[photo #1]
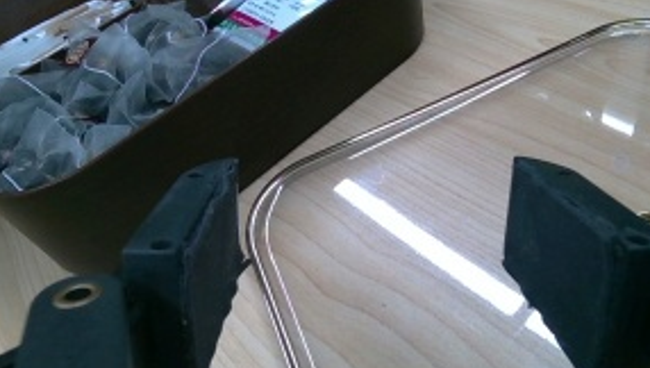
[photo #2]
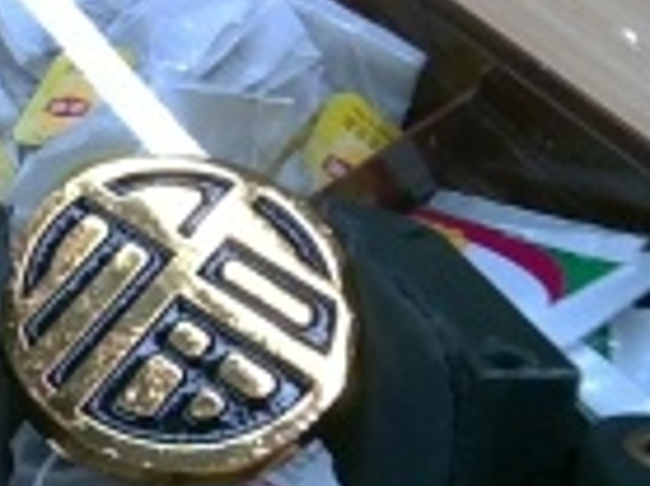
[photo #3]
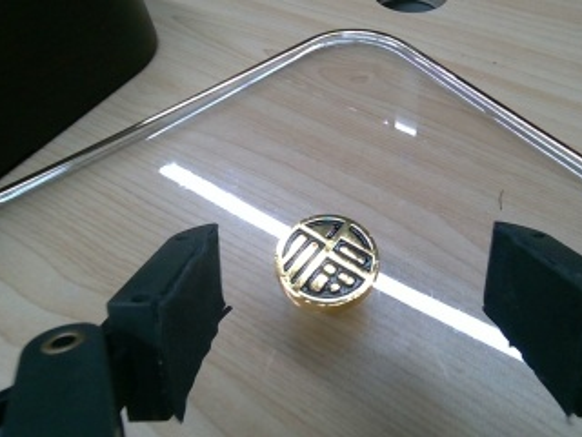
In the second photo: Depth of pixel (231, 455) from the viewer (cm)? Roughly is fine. 9 cm, roughly.
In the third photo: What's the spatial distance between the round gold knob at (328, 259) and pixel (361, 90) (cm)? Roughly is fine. Around 12 cm, point to point.
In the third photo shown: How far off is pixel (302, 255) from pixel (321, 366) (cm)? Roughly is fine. Around 4 cm.
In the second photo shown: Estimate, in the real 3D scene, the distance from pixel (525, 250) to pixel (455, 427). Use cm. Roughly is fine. Around 17 cm, point to point.
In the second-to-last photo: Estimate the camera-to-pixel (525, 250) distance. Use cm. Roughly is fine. That's 24 cm.
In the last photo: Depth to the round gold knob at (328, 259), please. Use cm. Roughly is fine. Depth: 12 cm.
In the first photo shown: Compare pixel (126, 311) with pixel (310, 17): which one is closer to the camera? That's pixel (126, 311).
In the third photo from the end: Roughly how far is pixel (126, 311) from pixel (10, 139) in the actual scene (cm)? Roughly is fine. 21 cm or so.
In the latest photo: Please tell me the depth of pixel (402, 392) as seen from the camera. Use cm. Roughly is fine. It's 13 cm away.
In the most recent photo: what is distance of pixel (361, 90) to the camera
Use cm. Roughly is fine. About 21 cm.
